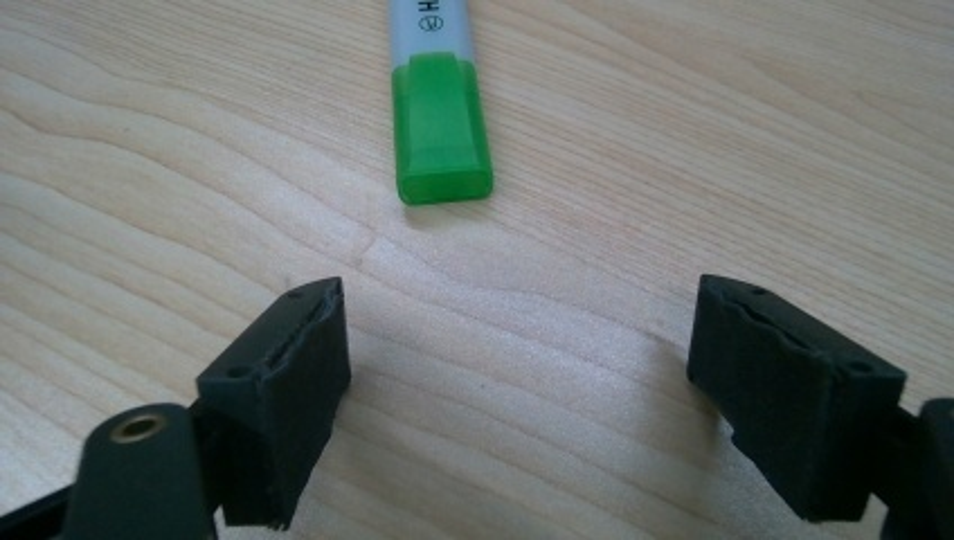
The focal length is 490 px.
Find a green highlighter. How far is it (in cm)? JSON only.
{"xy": [442, 151], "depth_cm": 12.1}
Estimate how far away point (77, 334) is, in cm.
11.2
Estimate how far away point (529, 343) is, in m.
0.112
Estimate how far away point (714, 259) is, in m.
0.123
